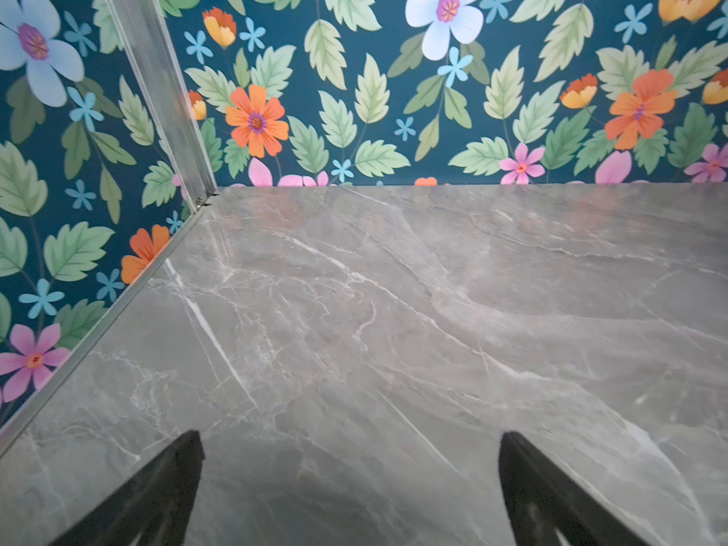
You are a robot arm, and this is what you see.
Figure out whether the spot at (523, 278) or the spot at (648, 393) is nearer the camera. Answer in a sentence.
For the spot at (648, 393) versus the spot at (523, 278), closer to the camera is the spot at (648, 393).
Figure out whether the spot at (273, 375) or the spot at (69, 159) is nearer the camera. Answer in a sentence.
For the spot at (69, 159) versus the spot at (273, 375), closer to the camera is the spot at (273, 375).
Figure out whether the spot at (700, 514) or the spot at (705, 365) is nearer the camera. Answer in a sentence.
For the spot at (705, 365) versus the spot at (700, 514), closer to the camera is the spot at (700, 514).
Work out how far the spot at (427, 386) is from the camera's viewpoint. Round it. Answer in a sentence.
Along the camera's viewing axis, the spot at (427, 386) is 21 centimetres out.
